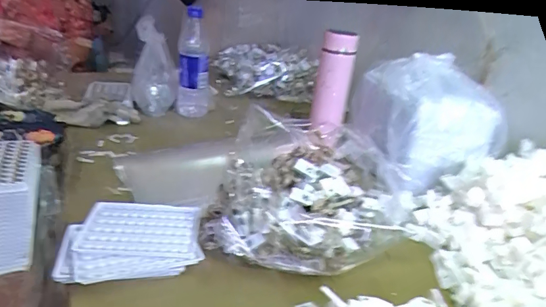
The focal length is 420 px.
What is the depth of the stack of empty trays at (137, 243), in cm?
48.2
